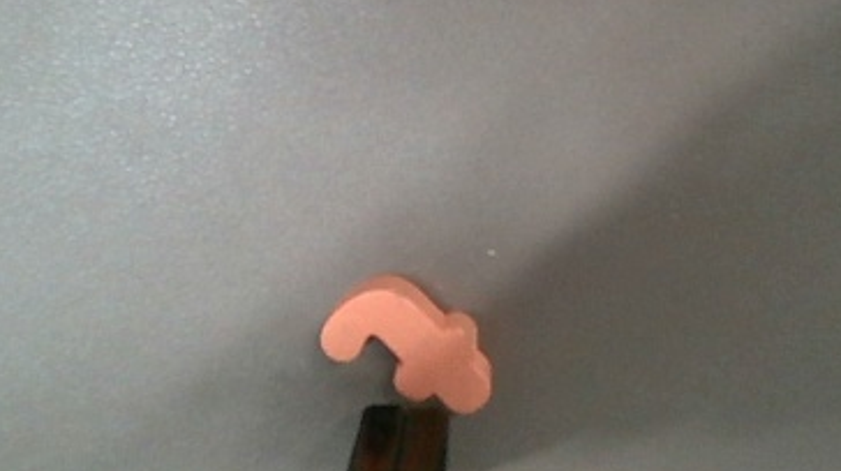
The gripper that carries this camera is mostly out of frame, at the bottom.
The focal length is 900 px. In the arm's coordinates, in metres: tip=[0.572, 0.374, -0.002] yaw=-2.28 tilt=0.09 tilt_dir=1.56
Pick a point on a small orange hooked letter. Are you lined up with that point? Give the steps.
Small orange hooked letter: pixel (407, 349)
Going straight down, the gripper lands at: (411, 453)
Offset right in the picture ≈ 0.000 m
Offset up in the picture ≈ 0.024 m
Picture right, in the arm's axes = (cos(yaw), sin(yaw)) = (cos(-2.28), sin(-2.28)) = (-0.651, -0.759)
Picture up, in the arm's axes = (-sin(yaw), cos(yaw)) = (0.759, -0.651)
Move = offset right · picture right + offset up · picture up = 0.000 · (-0.651, -0.759) + 0.024 · (0.759, -0.651) = (0.018, -0.016) m
Target = tip + move = (0.572, 0.374) + (0.018, -0.016) = (0.590, 0.358) m
Distance to move = √(0.018² + (-0.016)²) = 0.024 m
Lined up (within 0.02 m)? 0.024 ≥ 0.02, so no
